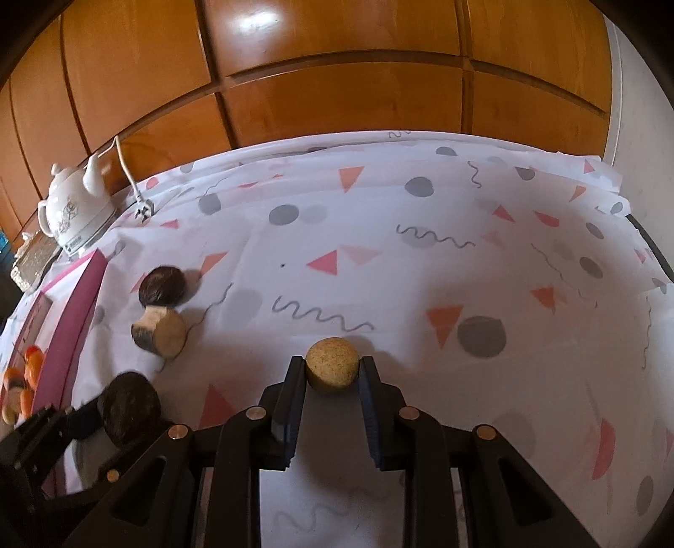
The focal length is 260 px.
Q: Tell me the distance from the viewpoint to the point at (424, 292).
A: About 16.2 cm.
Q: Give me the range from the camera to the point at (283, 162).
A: About 33.3 cm.
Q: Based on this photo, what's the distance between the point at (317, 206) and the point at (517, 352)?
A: About 21.3 cm.
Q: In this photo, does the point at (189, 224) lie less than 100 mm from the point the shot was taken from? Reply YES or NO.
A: NO.
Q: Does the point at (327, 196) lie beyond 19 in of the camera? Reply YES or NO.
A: NO.
